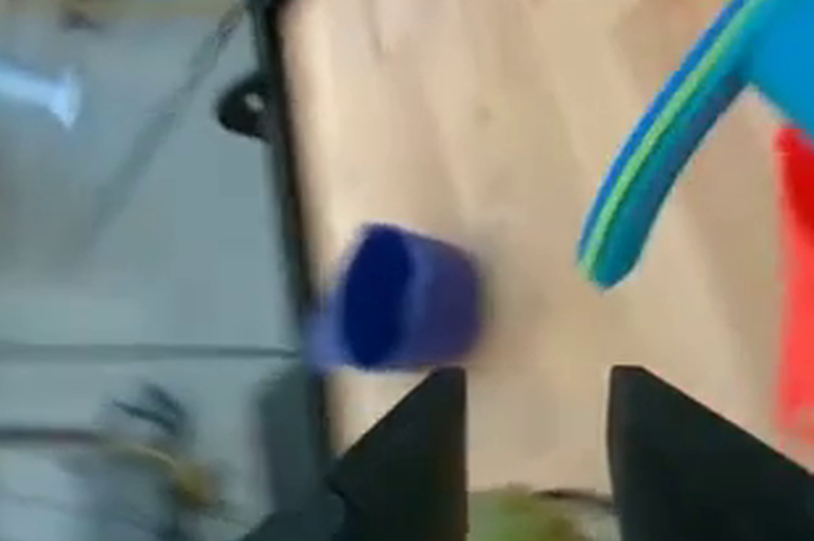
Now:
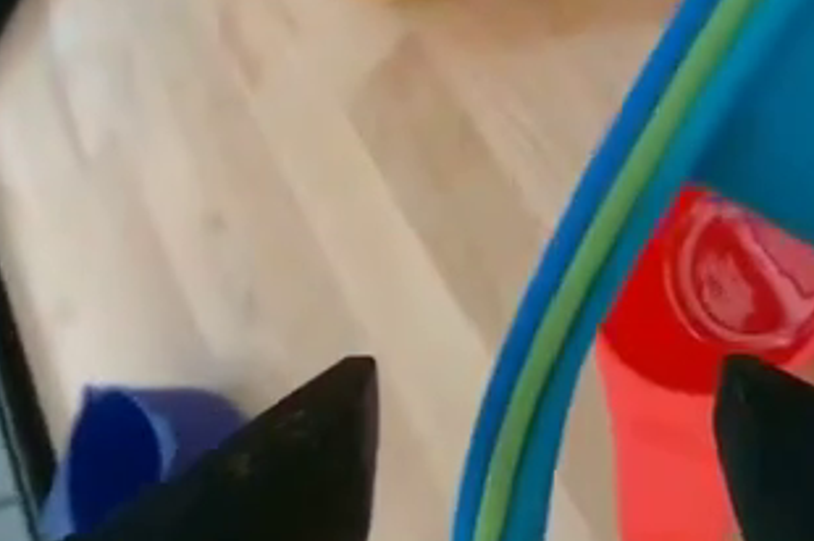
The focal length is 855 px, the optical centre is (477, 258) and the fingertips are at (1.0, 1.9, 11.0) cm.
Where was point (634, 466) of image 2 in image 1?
[802, 318]
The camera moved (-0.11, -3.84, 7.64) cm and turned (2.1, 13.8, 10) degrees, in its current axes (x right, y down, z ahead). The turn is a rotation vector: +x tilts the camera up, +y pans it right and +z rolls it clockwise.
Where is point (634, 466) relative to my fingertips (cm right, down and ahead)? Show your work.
Match in image 1: (802, 318)
Lens distortion: small
Without the rotation = (802, 318) rotated by (-2.1, -13.8, -10) degrees = (591, 308)
Shift in y = 308 - 466 = -158 px
Pixels from centre = 308 - 258 = 50 px
Depth = (focal length × move down - pixels from centre × move ahead) / shift = (855 × (-3.84) - 50 × 7.64) / (-158) = (-3283.2 - 382) / (-158) = -3665.2 / (-158) = 23.2 cm
Right of the camera = (x - centre x) × depth / focal length = (634 - 477) × 23.2 / 855 = 4.3 cm
Down from the camera = (y - centre y) × depth / focal length = (466 - 258) × 23.2 / 855 = 5.6 cm
Offset = (right, down, depth) - fingertips = (4.3, 5.6, 23.2) - (1.0, 1.9, 11.0) = (3.3, 3.7, 12.2) cm
Between the fingers? no
